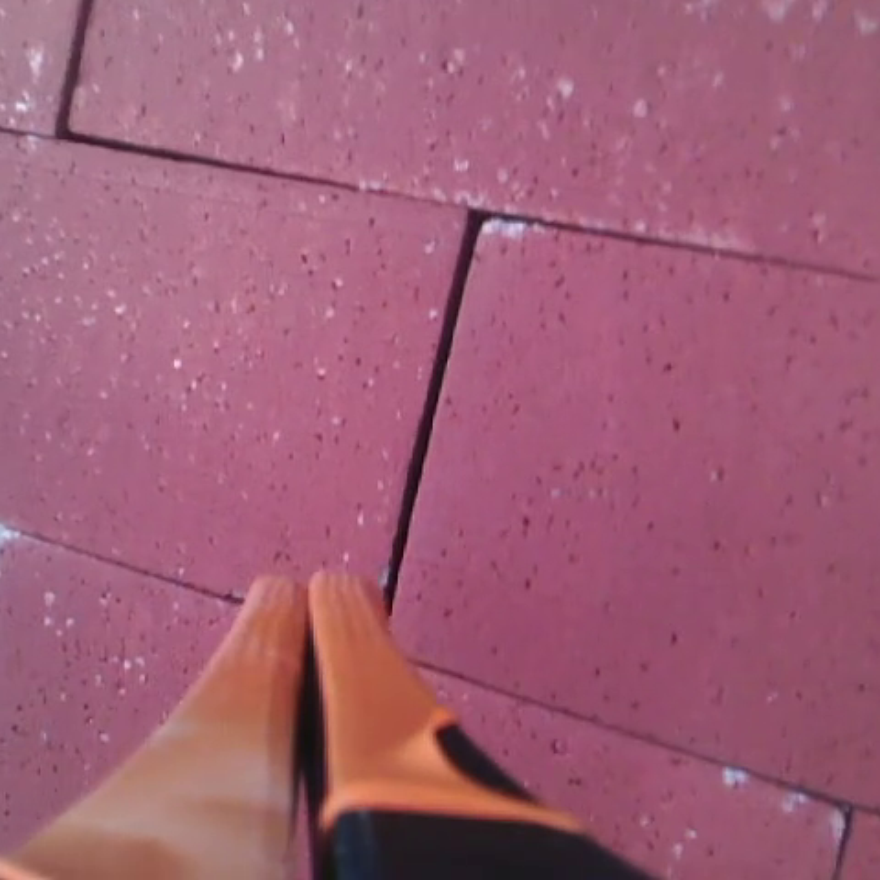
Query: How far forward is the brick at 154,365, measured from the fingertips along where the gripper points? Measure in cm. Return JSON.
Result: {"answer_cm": 14.6}
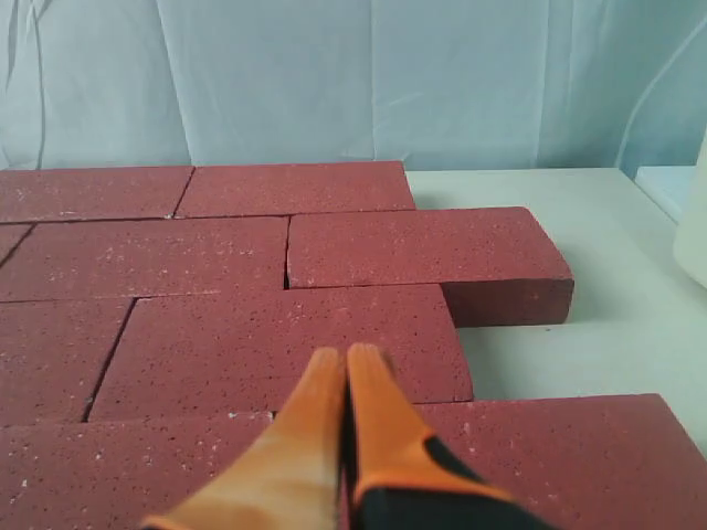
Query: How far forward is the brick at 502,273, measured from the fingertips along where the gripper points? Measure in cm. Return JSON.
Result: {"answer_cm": 30.4}
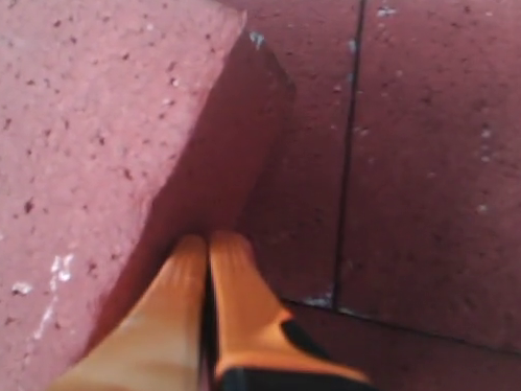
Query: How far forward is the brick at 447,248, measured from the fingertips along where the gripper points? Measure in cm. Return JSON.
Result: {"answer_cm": 3.5}
